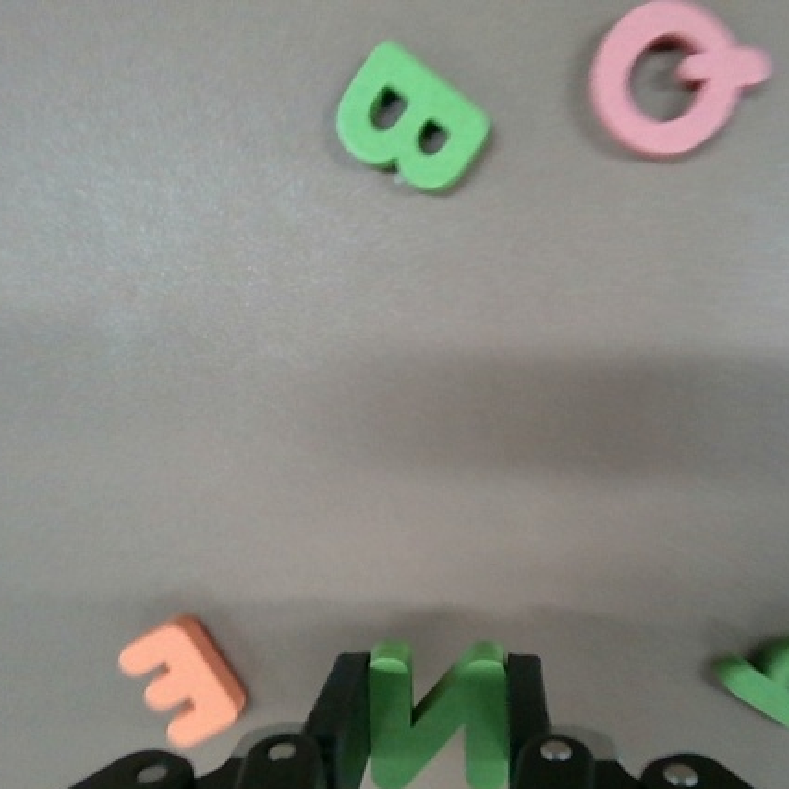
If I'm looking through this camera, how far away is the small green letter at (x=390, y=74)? About 16.1 centimeters.
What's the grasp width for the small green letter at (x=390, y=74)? About 3.2 centimeters.
